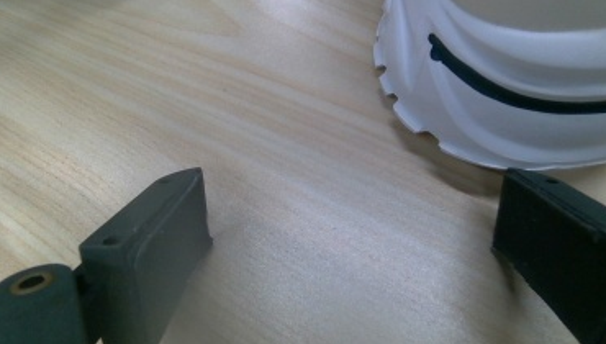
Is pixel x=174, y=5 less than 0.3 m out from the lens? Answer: yes
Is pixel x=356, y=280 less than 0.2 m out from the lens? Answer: yes
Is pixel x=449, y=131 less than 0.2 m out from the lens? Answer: yes
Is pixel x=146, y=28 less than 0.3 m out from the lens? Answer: yes
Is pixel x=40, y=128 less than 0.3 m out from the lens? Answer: yes
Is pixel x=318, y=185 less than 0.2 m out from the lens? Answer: yes
